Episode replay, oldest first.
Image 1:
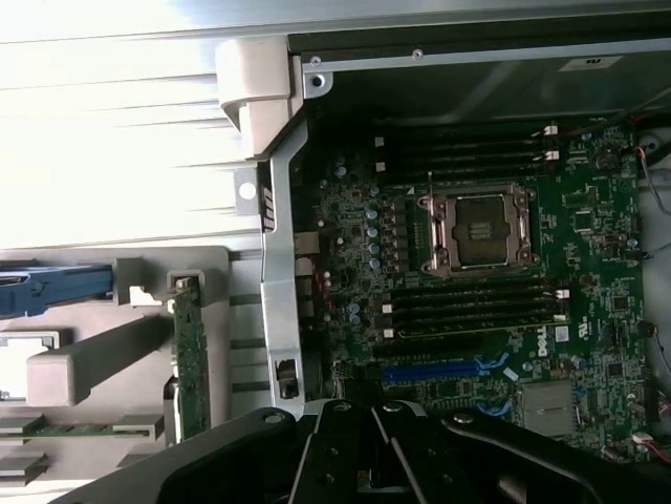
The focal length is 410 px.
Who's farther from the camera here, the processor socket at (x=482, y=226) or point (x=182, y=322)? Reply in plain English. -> Comparing the processor socket at (x=482, y=226) with point (x=182, y=322), the object at greater depth is the processor socket at (x=482, y=226).
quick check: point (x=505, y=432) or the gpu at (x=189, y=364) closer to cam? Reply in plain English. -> Comparing point (x=505, y=432) and the gpu at (x=189, y=364), the smaller distance from the camera belongs to point (x=505, y=432).
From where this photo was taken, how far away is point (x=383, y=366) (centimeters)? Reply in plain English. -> The camera sees point (x=383, y=366) at a depth of 35.4 cm.
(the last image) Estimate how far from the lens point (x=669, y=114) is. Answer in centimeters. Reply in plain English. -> From where the picture was taken, point (x=669, y=114) is about 34.8 cm away.
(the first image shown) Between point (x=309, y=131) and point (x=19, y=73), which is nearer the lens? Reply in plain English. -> Between point (x=309, y=131) and point (x=19, y=73), the nearer to the camera turns out to be point (x=309, y=131).
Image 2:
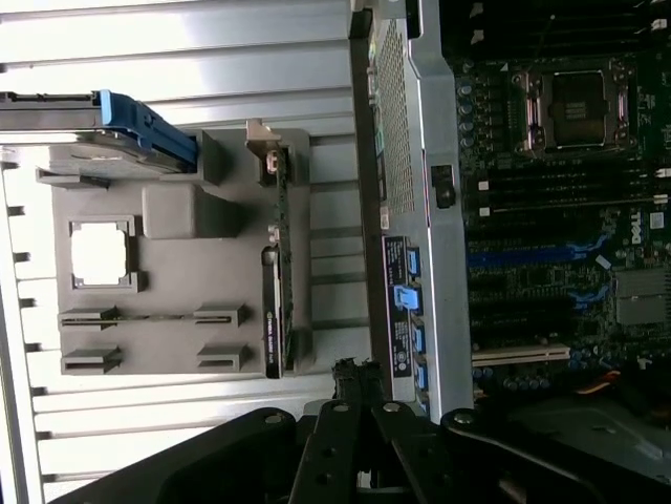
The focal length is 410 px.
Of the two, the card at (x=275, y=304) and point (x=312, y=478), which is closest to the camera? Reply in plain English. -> Of the card at (x=275, y=304) and point (x=312, y=478), the camera is closer to point (x=312, y=478).
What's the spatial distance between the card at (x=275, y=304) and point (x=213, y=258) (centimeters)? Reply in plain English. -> The actual distance between the card at (x=275, y=304) and point (x=213, y=258) is close to 10.1 cm.
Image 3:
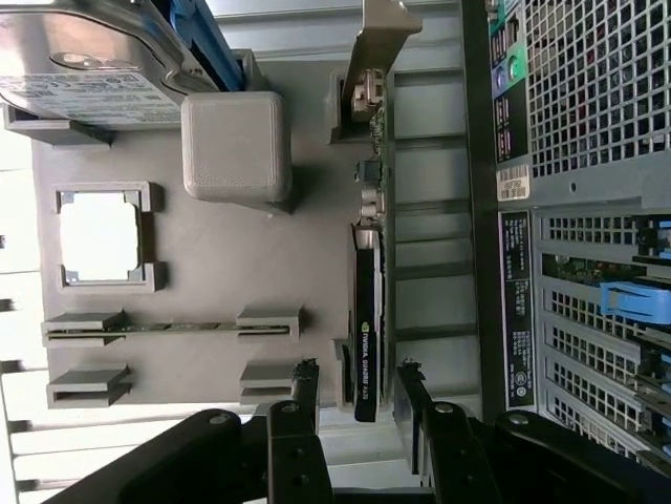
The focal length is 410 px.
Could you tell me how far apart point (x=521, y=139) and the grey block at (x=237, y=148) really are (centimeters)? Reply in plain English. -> The distance of point (x=521, y=139) from the grey block at (x=237, y=148) is about 15.8 cm.
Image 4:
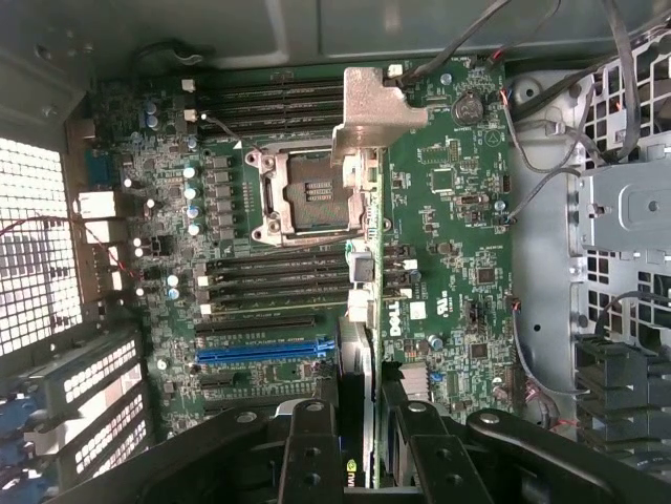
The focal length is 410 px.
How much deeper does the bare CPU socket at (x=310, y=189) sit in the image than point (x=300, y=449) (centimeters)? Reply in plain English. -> The camera's distance to the bare CPU socket at (x=310, y=189) is greater than its distance to point (x=300, y=449) by 21.8 cm.
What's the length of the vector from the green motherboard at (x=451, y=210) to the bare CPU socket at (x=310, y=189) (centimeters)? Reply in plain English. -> Between the green motherboard at (x=451, y=210) and the bare CPU socket at (x=310, y=189), the distance is 10.7 cm.
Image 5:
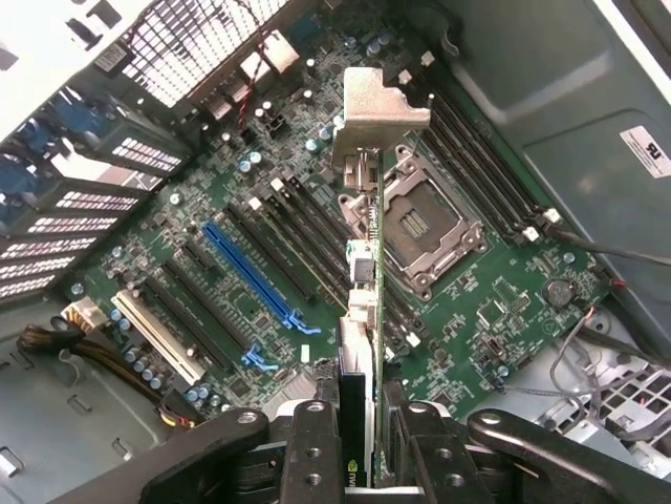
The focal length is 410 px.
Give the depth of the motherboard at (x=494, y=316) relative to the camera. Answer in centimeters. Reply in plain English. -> The camera sees the motherboard at (x=494, y=316) at a depth of 31.8 cm.
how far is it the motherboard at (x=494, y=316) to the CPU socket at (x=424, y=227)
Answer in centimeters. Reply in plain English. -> In the real scene, the motherboard at (x=494, y=316) and the CPU socket at (x=424, y=227) are separated by 8.9 cm, point to point.
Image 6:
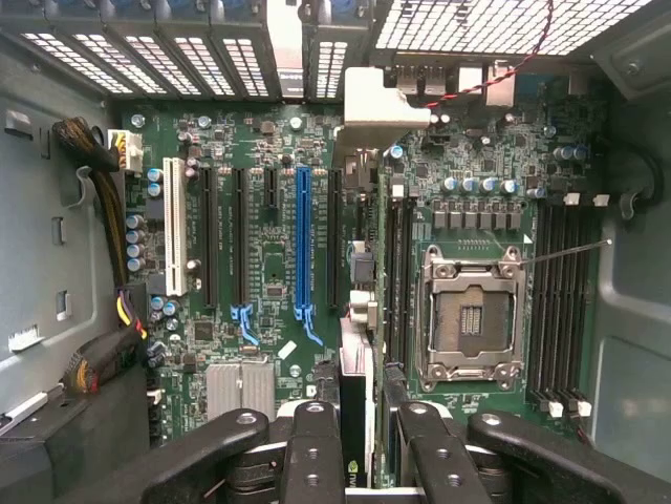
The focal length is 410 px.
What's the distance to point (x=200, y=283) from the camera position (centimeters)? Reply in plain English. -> In camera coordinates, point (x=200, y=283) has a depth of 27.2 cm.
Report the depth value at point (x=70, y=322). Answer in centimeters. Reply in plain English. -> Point (x=70, y=322) lies at roughly 21.9 cm from the camera.
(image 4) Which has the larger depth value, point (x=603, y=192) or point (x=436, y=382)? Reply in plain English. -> Comparing point (x=436, y=382) and point (x=603, y=192), the more distant object is point (x=436, y=382).
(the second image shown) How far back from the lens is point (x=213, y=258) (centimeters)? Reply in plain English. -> Measured from the camera, point (x=213, y=258) is 35.2 cm away.
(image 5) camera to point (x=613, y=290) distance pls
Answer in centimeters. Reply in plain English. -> The camera sees point (x=613, y=290) at a depth of 33.0 cm.
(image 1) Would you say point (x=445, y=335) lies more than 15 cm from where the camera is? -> Yes
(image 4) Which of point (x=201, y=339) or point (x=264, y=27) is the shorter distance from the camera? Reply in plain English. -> Of point (x=264, y=27) and point (x=201, y=339), the one nearer the lens is point (x=264, y=27).
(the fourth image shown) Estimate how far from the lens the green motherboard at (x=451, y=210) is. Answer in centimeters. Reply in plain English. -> The estimated depth of the green motherboard at (x=451, y=210) from the camera is 30.9 cm.
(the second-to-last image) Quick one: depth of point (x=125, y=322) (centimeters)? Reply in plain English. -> Measured from the camera, point (x=125, y=322) is 30.0 cm away.
